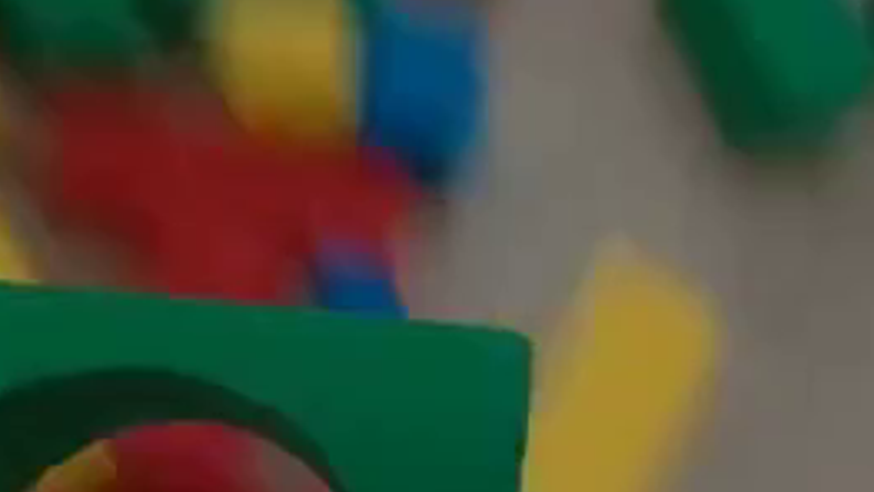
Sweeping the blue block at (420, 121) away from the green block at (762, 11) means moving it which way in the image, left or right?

Left

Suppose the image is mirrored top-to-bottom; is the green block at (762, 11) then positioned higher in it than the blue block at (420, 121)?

No

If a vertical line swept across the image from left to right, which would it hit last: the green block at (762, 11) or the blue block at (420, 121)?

The green block

